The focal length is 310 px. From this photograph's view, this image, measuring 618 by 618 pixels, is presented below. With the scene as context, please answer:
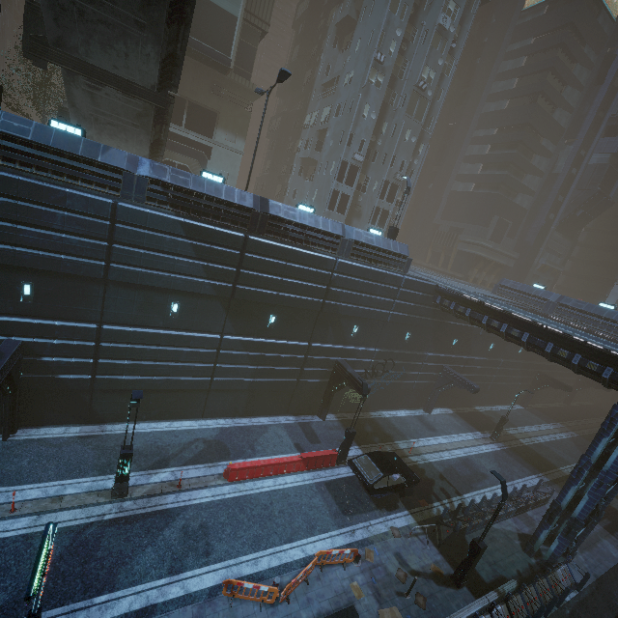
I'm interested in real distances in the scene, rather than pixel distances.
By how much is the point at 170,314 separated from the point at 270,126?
41.8 m

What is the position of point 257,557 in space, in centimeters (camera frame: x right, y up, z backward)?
(-215, -1036, -1288)

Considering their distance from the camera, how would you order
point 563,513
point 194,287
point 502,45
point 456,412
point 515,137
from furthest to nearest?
point 502,45 > point 515,137 > point 456,412 > point 563,513 > point 194,287

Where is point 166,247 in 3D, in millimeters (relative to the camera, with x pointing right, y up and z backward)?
(-6957, 2995, -15094)

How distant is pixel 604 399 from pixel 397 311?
55319 mm

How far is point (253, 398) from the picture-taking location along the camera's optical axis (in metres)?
20.9

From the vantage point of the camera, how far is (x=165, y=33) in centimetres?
1270

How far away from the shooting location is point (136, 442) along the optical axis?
16.5 metres

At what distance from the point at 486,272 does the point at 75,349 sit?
5358cm

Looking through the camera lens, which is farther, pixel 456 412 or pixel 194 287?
pixel 456 412

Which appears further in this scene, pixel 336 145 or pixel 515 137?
pixel 515 137

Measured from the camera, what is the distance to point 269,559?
1295 cm

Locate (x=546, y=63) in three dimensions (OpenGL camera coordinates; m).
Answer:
(31.93, 33.10, -41.62)

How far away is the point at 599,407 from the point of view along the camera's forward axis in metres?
47.8

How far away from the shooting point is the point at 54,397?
51.1 ft

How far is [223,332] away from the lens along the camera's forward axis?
1823 centimetres

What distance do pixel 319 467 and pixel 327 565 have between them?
17.8ft

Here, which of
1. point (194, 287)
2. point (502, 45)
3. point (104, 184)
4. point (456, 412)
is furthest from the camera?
point (502, 45)

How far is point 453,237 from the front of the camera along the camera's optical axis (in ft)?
160

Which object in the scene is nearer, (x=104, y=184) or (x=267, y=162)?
(x=104, y=184)

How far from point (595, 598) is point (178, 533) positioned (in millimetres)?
21896

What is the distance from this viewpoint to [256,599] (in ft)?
36.9

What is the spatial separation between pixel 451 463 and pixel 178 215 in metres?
24.8
